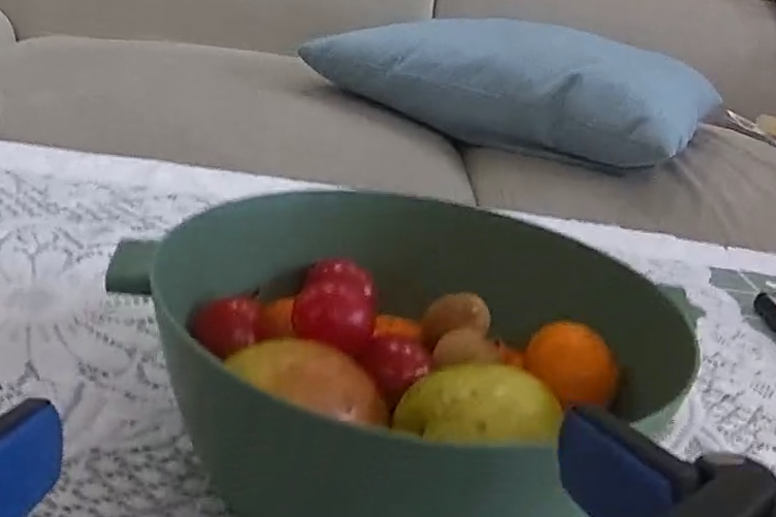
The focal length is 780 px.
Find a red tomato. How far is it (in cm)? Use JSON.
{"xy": [336, 314], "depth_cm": 28.8}
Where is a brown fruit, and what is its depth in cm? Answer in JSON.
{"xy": [457, 310], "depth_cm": 31.6}
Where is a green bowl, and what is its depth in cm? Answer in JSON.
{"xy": [360, 501], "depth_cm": 20.2}
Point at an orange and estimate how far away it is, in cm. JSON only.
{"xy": [567, 356], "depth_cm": 28.3}
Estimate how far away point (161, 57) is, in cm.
105.7
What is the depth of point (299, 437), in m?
0.20
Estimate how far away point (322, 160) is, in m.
0.73
